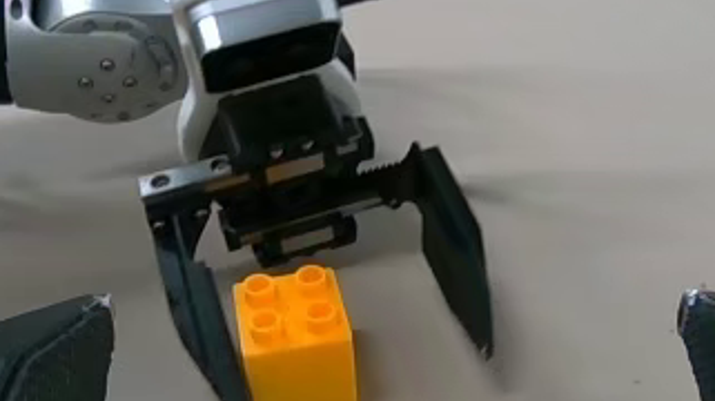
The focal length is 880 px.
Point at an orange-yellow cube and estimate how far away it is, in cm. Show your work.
Position in the image: (292, 326)
Edges: (243, 360), (350, 342)
Span in the image = √((350 − 243)² + (360 − 342)²) = 109 px
True span ≈ 3.2 cm
Distance from the camera = focal length × true span ÷ span in the image = 880 × 3.2 ÷ 109 = 25.8 cm
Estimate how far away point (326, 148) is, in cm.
28.2
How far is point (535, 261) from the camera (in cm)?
32.8
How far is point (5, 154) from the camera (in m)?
0.417
